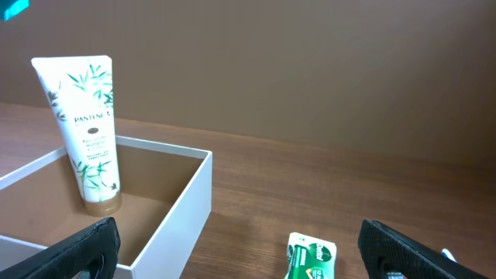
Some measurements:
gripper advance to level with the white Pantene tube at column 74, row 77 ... 0.209 m
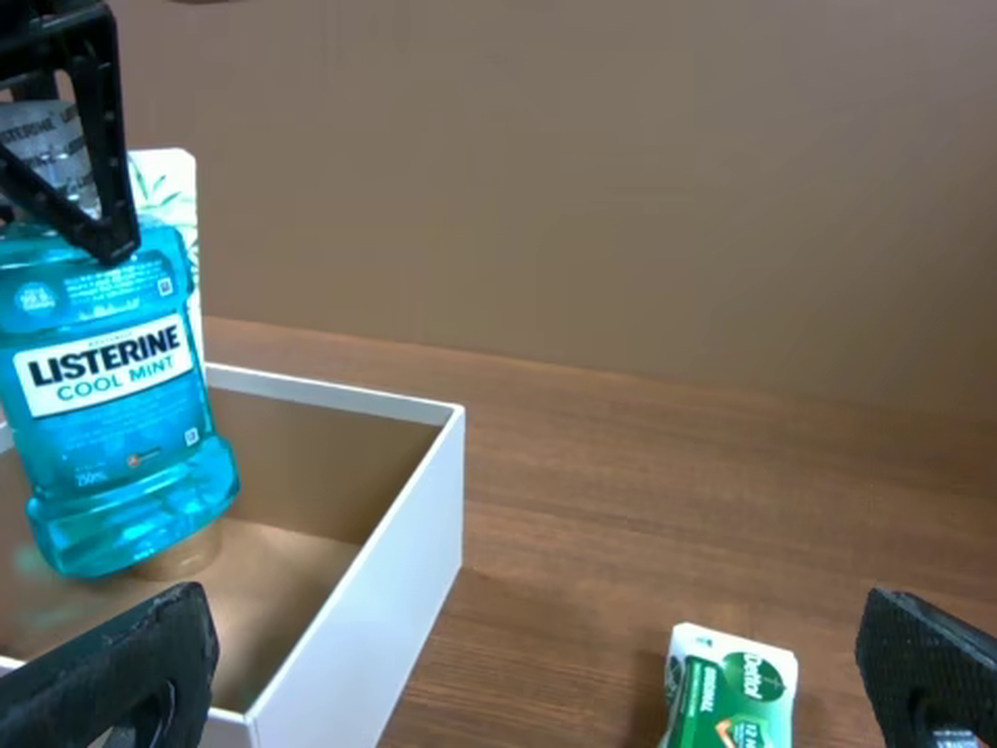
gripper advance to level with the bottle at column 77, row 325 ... 0.142 m
